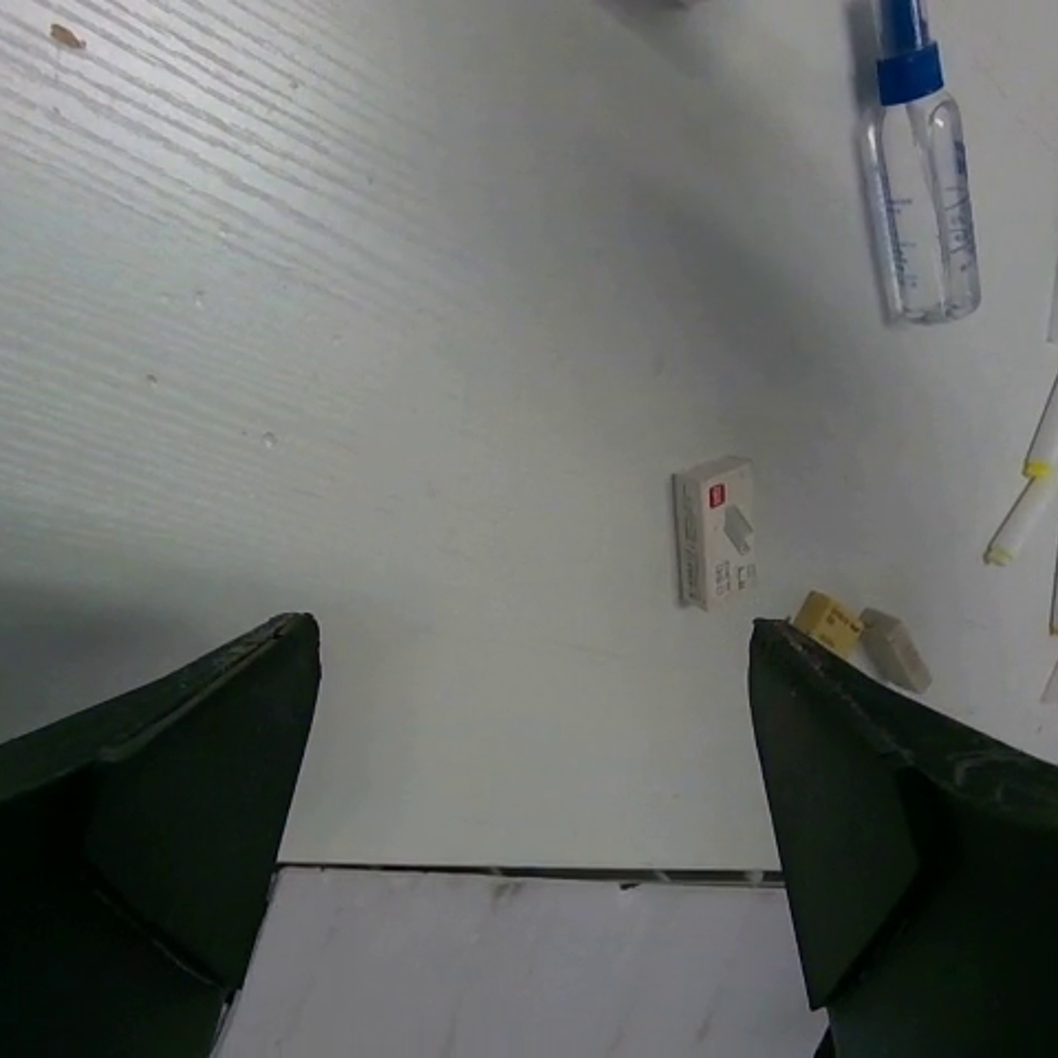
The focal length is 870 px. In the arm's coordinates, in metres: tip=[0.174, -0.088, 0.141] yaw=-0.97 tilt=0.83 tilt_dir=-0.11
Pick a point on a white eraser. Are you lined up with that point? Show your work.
White eraser: at (717, 523)
Spot straight below the gripper: (283, 489)
Error right in the image ≈ 0.158 m
Error up in the image ≈ -0.031 m
Image right, in the arm's axes = (cos(yaw), sin(yaw)) = (cos(-0.97), sin(-0.97)) = (0.565, -0.825)
Image up, in the arm's axes = (-sin(yaw), cos(yaw)) = (0.825, 0.565)
Move = error right × image right + error up × image up = 0.158 × (0.565, -0.825) + (-0.031) × (0.825, 0.565) = (0.064, -0.148) m
New position = tip + move = (0.174, -0.088) + (0.064, -0.148) = (0.238, -0.236) m
Length of the move = √(0.064² + (-0.148)²) = 0.161 m
Lined up (within 0.02 m)? 0.161 ≥ 0.02, so no
